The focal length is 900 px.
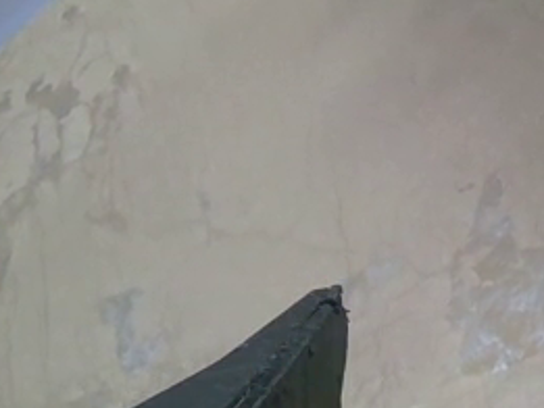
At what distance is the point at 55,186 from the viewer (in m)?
0.662

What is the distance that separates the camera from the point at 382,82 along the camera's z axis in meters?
0.569

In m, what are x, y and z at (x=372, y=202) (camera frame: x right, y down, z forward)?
(0.061, 0.000, 0.544)

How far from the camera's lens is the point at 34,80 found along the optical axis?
70.7 cm

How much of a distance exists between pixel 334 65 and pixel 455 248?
156 millimetres

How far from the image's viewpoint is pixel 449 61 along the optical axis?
0.552 metres

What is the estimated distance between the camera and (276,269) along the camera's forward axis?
0.560 metres

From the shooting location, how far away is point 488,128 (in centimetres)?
52.3

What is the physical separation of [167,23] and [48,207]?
0.487 feet

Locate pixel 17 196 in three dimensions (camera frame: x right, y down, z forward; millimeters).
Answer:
(-164, -6, 674)

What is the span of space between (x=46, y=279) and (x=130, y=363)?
0.091 metres

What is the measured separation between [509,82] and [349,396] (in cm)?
20.7

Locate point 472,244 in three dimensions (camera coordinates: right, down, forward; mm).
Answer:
(114, 24, 504)

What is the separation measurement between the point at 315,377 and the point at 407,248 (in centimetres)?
41.0

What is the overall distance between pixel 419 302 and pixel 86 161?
266 mm

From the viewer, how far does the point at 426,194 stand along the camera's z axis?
1.734ft

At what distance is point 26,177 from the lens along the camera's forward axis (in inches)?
26.66

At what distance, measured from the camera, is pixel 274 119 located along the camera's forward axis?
0.598 meters
